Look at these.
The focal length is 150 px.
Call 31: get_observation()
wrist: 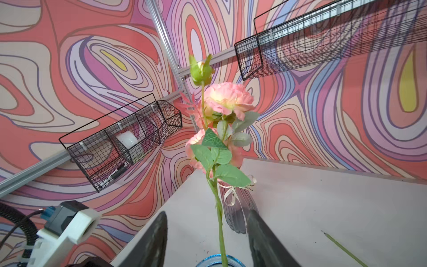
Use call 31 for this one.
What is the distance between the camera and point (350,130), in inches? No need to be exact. Roughly 18 inches
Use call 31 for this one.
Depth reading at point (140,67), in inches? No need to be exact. Roughly 26 inches
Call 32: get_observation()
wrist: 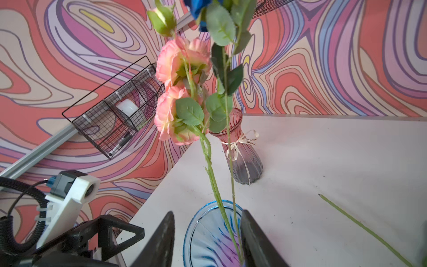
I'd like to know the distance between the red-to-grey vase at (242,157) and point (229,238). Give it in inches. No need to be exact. Roughly 8 inches
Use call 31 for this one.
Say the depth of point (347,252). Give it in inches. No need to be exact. Roughly 13 inches
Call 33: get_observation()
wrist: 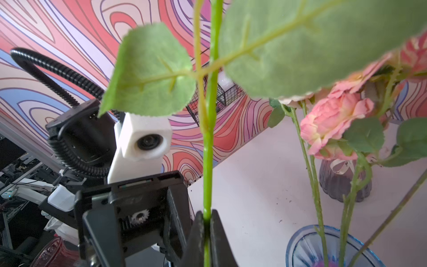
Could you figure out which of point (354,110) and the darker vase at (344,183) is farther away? The darker vase at (344,183)
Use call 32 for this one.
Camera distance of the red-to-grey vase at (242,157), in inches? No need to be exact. Roughly 16 inches
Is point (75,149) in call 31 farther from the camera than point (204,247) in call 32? Yes
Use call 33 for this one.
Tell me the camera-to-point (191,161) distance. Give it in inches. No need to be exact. Roughly 29 inches
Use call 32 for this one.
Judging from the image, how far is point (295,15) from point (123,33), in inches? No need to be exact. Roughly 24 inches
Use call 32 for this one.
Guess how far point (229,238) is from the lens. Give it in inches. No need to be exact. Roughly 9 inches
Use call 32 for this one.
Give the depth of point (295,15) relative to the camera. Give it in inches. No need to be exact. Roughly 17 inches
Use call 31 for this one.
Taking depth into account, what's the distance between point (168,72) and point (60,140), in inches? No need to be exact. Roughly 20 inches
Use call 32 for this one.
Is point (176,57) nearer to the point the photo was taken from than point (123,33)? Yes
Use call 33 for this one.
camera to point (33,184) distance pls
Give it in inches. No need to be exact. Roughly 35 inches
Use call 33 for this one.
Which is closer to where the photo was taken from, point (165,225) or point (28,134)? Point (165,225)
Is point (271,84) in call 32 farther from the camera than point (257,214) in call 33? Yes
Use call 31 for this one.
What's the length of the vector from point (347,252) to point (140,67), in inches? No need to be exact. Roughly 34 inches
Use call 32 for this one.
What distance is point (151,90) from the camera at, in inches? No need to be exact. Roughly 26 inches
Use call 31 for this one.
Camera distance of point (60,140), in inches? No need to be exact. Roughly 19 inches
